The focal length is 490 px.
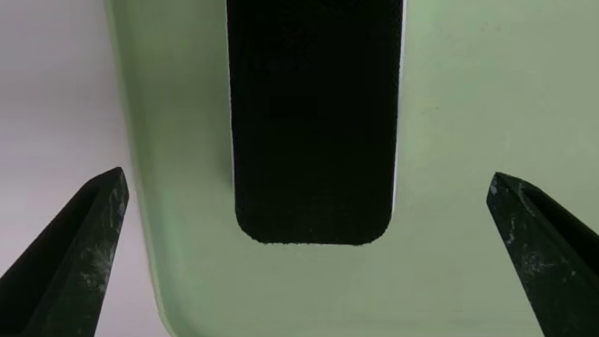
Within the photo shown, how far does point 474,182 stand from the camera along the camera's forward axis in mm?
197

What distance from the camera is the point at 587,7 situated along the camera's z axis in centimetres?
18.0

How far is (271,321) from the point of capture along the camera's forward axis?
0.218 meters

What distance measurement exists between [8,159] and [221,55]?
0.351 feet

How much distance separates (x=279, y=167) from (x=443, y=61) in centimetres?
7.4

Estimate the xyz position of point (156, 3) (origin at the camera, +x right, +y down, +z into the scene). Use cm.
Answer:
(-5.6, -6.4, 18.9)

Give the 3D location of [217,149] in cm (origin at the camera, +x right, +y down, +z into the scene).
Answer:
(-3.4, -0.8, 20.0)

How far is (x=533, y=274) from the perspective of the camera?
10.6cm

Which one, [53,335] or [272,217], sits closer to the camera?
[53,335]

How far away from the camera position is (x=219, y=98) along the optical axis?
19.6cm

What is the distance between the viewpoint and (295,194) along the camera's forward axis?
0.561 ft

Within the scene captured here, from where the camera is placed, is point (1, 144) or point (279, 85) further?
point (1, 144)

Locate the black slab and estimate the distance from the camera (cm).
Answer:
(313, 88), 16.2 cm

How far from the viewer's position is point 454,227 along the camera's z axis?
0.664 ft

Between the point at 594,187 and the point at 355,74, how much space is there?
4.30 inches

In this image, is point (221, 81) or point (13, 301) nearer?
point (13, 301)

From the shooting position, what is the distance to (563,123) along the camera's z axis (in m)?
0.190

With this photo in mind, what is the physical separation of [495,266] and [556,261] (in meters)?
0.114
